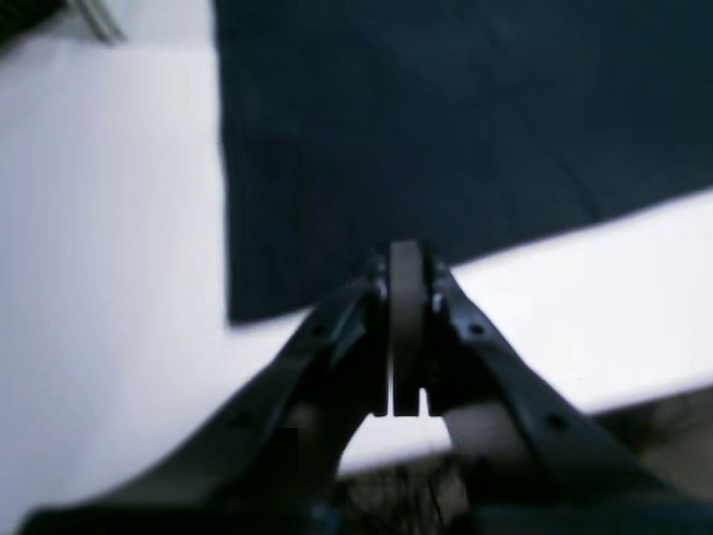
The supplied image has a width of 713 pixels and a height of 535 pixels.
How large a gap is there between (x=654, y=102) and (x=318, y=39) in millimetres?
270

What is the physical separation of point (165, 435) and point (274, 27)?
35.2 centimetres

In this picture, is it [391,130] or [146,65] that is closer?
[391,130]

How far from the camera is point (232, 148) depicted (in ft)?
1.026

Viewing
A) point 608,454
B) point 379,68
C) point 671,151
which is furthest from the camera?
point 379,68

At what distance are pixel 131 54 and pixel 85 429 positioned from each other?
0.350 m

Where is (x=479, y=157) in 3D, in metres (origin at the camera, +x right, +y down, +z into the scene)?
(0.081, -0.072, 0.258)

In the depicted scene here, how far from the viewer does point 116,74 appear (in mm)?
397

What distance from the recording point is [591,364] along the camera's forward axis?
184 mm

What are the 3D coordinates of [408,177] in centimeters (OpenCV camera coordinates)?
(3.4, -5.9, 26.2)

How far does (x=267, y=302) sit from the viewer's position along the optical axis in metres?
0.240

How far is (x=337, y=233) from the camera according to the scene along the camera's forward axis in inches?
9.95

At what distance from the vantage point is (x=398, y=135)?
0.928 feet

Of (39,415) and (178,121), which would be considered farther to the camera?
(178,121)

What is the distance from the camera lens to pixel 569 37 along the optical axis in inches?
11.58

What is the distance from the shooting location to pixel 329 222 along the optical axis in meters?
0.258

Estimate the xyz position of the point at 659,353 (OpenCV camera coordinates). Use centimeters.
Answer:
(14.6, 4.2, 17.9)

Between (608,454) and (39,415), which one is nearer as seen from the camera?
(608,454)

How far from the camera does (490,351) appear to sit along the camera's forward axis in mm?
74

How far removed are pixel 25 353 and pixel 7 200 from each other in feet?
0.488

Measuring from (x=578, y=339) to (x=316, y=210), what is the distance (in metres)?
0.172

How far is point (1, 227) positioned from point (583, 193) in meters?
0.413

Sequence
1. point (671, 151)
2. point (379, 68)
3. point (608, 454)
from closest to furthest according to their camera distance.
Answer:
point (608, 454), point (671, 151), point (379, 68)
